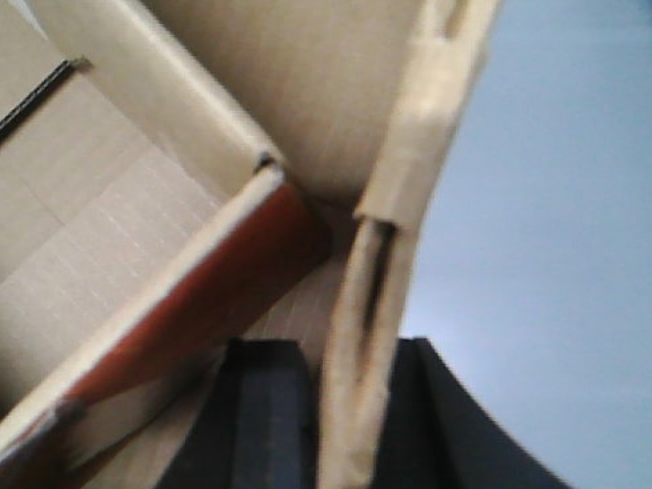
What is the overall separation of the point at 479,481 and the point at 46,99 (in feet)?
0.93

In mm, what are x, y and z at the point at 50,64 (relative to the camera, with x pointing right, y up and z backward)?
(-126, 82, -299)

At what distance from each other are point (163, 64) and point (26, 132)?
0.20m

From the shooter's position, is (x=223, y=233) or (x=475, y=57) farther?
(x=223, y=233)

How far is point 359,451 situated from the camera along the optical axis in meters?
0.07

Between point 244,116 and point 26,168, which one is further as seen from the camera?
point 26,168

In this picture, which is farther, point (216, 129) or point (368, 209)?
point (216, 129)

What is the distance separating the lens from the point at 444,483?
0.238ft

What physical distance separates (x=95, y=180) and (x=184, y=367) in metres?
0.16

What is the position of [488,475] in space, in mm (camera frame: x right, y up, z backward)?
(17, -24, -69)

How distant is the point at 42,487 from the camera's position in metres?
0.14

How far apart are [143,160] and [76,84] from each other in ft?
0.16

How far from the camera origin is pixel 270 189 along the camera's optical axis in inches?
3.90

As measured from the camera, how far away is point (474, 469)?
7.0cm

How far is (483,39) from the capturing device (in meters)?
0.08

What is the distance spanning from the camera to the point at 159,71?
0.13m

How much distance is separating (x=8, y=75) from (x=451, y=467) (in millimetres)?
298

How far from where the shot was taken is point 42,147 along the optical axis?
295 mm

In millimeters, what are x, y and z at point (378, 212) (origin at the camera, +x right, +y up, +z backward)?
(6, 4, -74)

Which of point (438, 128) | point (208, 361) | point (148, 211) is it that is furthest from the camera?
point (148, 211)

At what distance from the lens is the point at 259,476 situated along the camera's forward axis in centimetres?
7.7

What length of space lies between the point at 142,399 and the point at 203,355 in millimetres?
20

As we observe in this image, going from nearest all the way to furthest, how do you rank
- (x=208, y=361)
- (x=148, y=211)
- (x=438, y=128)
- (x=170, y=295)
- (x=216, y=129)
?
(x=438, y=128)
(x=170, y=295)
(x=216, y=129)
(x=208, y=361)
(x=148, y=211)
